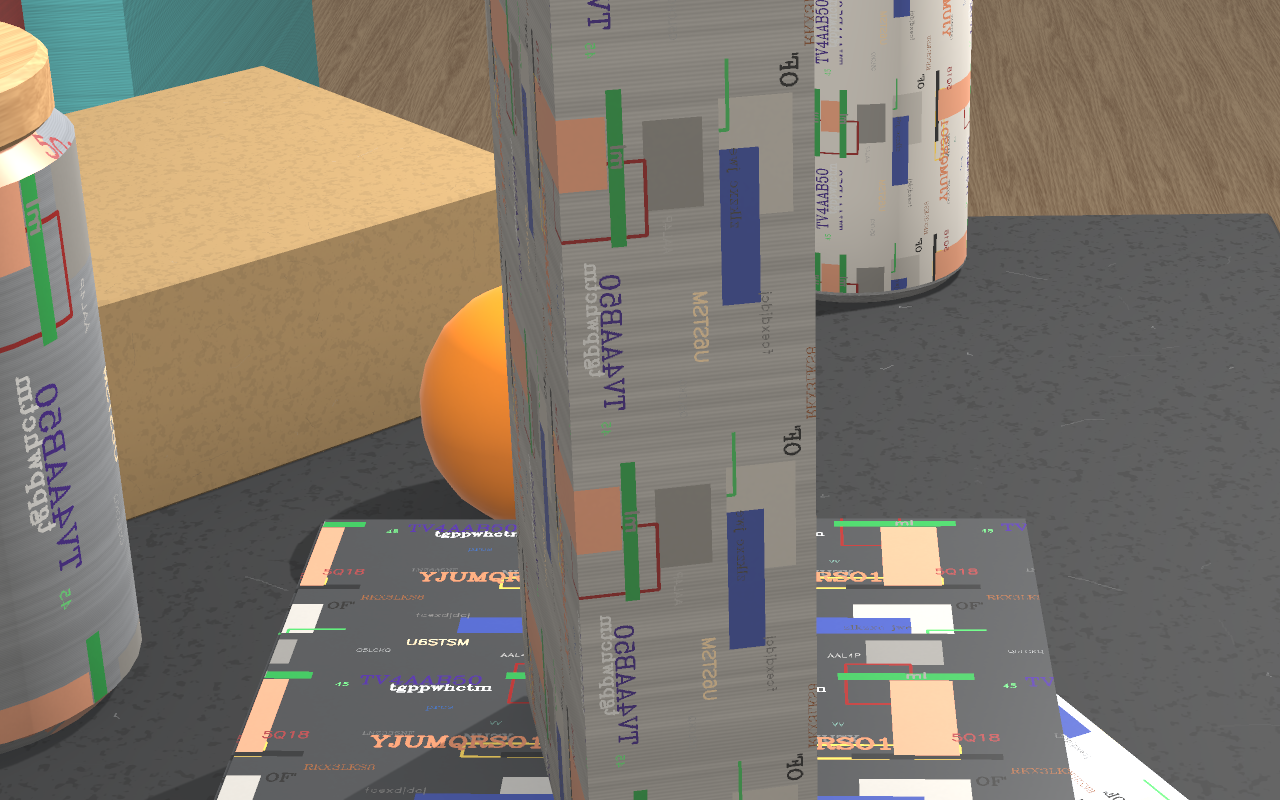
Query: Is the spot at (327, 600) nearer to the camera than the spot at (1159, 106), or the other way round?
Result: the spot at (327, 600)
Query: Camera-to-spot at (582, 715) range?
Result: 38.3 centimeters
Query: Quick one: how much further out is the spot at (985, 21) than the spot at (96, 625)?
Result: 278.8 centimeters
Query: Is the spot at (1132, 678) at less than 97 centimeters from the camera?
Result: yes
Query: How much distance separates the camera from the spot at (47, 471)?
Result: 54.2 centimeters
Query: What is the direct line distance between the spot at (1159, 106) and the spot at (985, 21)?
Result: 42.7 centimeters
